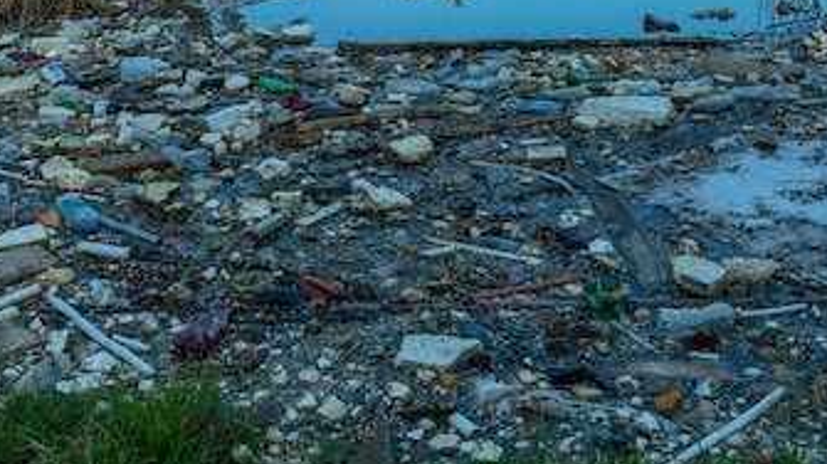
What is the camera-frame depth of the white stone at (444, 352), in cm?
298.8
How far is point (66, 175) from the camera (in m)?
4.223
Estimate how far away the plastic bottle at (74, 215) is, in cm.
386.6
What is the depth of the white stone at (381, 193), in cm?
401.6
